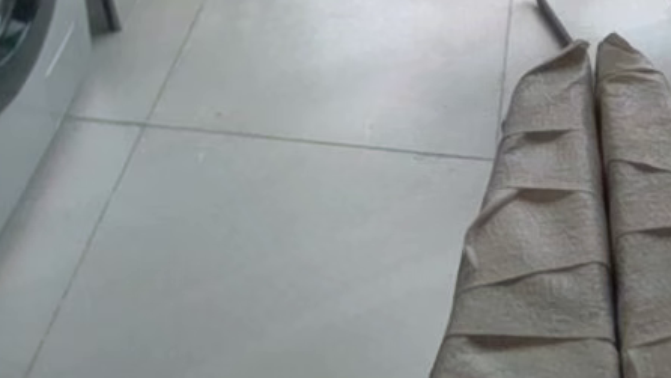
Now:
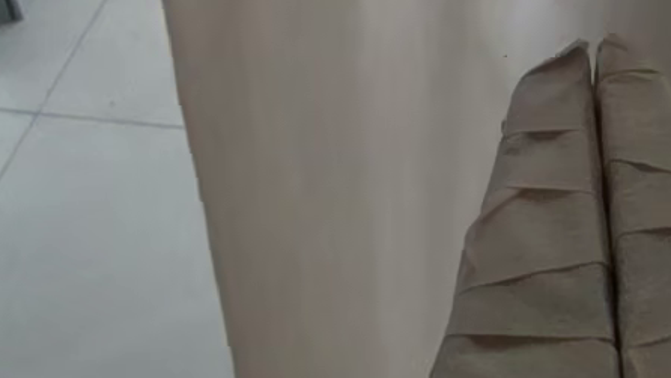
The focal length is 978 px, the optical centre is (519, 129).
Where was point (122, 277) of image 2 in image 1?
[248, 290]
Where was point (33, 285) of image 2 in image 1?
[161, 298]
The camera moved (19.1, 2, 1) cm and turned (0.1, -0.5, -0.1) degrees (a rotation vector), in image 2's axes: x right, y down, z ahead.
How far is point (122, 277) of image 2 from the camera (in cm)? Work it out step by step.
Match in image 1: (248, 290)
Lens distortion: small
With the camera's turn undone = (248, 290) rotated by (-0.1, 0.5, 0.1) degrees = (257, 291)
Disparity in x = 257 - 122 = 135 px
Pixels from centre = 257 - 519 = -262 px
Depth = (focal length * move right - pixels from centre * move ahead) / disparity = (978 * 19.1 - (-262) * 1) / 135 = (18679.8 - (-262)) / 135 = 18941.8 / 135 = 140.3 cm
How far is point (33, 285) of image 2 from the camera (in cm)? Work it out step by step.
Match in image 1: (161, 298)
Lens distortion: small
With the camera's turn undone = (161, 298) rotated by (-0.1, 0.5, 0.1) degrees = (170, 299)
Disparity in x = 170 - 33 = 137 px
Pixels from centre = 170 - 519 = -349 px
Depth = (focal length * move right - pixels from centre * move ahead) / disparity = (978 * 19.1 - (-349) * 1) / 137 = (18679.8 - (-349)) / 137 = 19028.8 / 137 = 138.9 cm
